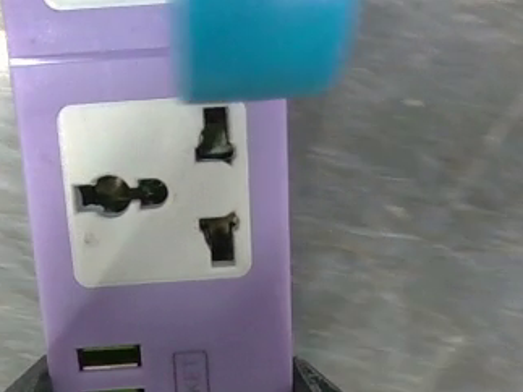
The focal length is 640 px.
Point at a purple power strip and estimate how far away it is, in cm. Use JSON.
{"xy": [212, 337], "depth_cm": 12.4}
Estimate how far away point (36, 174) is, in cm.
11.5
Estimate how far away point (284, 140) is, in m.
0.115
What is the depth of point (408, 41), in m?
0.145
